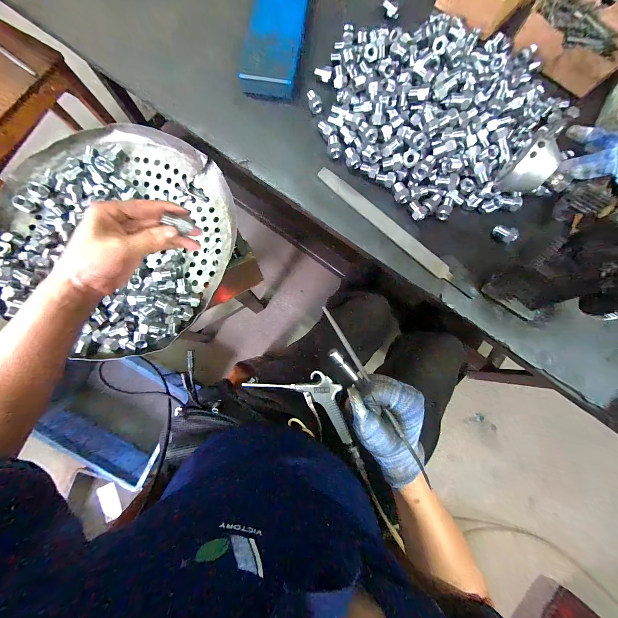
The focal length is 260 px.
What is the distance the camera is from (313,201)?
0.423 metres

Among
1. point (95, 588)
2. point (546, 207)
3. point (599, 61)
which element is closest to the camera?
point (95, 588)

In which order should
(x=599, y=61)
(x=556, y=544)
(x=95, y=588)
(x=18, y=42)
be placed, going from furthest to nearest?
(x=556, y=544) → (x=18, y=42) → (x=599, y=61) → (x=95, y=588)

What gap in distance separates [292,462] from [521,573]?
1037 mm

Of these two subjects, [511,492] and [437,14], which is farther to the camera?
[511,492]

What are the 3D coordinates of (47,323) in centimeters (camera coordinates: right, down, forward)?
(-24.3, 1.4, 24.2)

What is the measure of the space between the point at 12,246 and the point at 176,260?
0.256 meters

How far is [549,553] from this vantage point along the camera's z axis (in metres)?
0.857

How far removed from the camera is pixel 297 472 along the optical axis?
0.399 m

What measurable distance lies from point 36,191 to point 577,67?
3.083 feet

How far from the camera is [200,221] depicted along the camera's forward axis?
46.0cm

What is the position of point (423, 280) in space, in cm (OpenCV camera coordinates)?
(17.4, -4.4, 39.8)

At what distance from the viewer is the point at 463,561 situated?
0.303 meters

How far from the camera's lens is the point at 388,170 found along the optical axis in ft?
1.299

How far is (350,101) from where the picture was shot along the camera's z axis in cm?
41.6

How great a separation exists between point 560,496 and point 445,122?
4.166 ft

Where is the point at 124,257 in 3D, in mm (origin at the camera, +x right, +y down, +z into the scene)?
(-180, -50, 254)

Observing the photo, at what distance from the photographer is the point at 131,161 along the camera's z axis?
0.464m

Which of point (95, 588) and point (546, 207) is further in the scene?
point (546, 207)

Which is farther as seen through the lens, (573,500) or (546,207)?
(573,500)

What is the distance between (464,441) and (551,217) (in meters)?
0.863

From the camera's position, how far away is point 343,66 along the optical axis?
425 millimetres

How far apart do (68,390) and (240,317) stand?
563 millimetres
